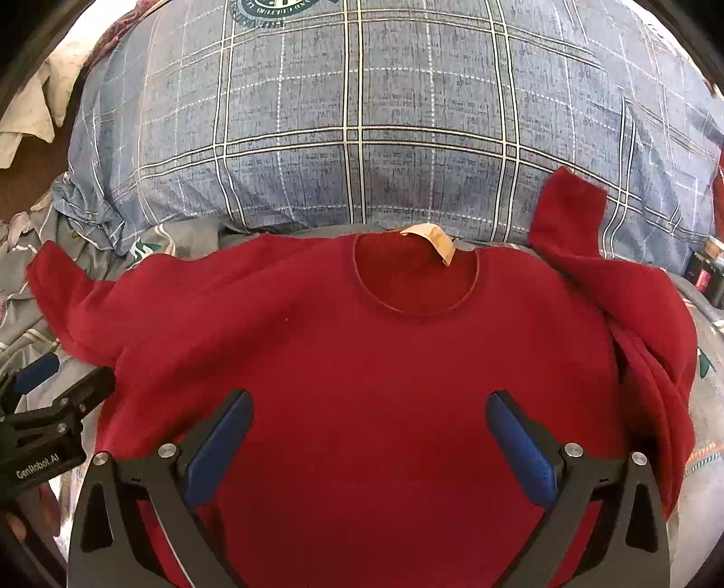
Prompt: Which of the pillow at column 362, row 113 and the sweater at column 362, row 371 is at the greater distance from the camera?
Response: The pillow.

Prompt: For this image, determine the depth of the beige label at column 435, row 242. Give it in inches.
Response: About 8.0 in.

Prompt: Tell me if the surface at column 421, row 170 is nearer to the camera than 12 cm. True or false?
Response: False.

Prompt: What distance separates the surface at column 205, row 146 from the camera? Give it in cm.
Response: About 24.4 cm.

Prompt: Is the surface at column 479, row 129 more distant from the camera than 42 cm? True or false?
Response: False.

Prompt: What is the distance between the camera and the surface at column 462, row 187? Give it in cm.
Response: About 24.9 cm.

